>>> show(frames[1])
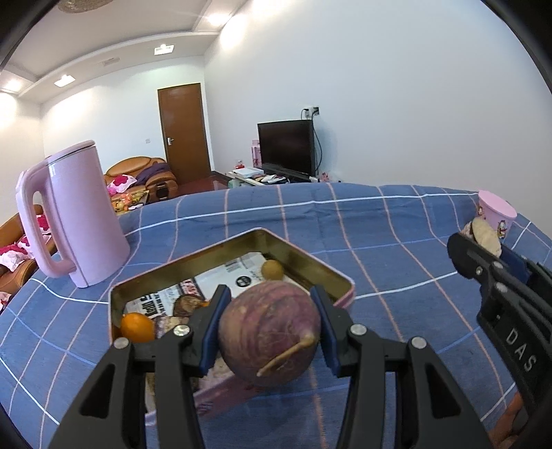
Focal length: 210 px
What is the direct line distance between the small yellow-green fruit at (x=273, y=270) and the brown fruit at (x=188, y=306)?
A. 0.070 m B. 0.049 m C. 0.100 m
C. 0.100 m
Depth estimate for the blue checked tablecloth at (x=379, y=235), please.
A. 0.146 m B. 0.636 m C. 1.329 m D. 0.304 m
D. 0.304 m
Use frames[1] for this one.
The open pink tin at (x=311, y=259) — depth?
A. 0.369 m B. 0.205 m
B. 0.205 m
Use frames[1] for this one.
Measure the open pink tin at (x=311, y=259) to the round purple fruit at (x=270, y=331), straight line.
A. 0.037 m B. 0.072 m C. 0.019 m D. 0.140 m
D. 0.140 m
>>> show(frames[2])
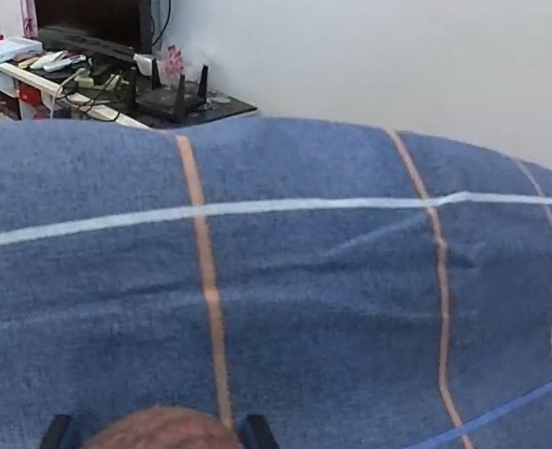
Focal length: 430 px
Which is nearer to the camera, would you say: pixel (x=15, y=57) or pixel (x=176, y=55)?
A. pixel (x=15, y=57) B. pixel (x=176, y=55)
B. pixel (x=176, y=55)
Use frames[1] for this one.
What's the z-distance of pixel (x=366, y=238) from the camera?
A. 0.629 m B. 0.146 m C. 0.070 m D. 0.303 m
D. 0.303 m
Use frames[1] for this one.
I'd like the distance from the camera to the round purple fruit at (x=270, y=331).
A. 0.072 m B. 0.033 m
A. 0.072 m
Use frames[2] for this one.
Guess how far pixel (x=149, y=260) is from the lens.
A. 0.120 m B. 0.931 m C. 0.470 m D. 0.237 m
A. 0.120 m
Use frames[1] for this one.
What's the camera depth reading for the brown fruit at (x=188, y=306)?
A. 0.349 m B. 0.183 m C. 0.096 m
B. 0.183 m
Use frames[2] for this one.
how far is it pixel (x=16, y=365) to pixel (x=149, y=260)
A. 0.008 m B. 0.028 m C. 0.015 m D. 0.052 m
D. 0.052 m
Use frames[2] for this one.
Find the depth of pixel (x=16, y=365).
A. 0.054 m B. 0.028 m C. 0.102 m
C. 0.102 m
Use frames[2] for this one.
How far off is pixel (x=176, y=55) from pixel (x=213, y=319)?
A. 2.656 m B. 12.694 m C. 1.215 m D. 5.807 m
C. 1.215 m
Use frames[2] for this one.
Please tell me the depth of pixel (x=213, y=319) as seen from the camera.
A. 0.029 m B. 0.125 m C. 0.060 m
B. 0.125 m
